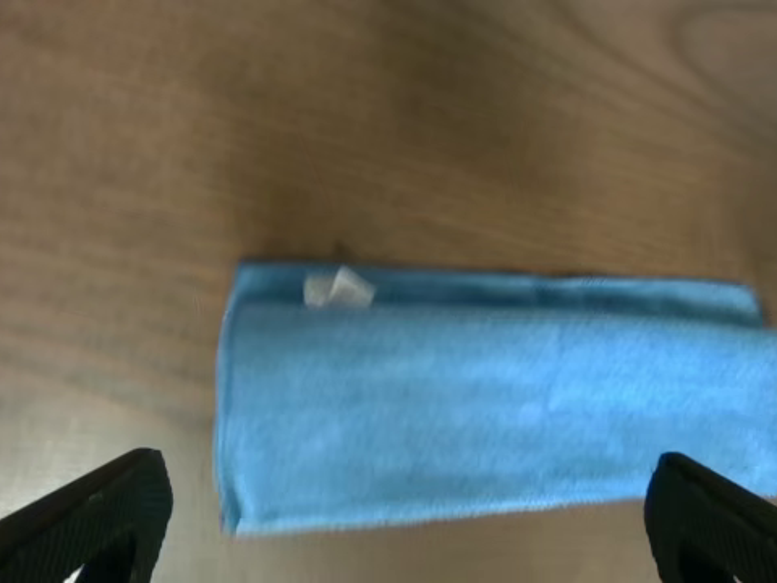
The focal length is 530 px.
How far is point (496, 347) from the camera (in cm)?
23.0
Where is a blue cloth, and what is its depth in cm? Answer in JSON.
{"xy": [499, 394], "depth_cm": 23.5}
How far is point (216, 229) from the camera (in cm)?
22.1
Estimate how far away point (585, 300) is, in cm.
27.6
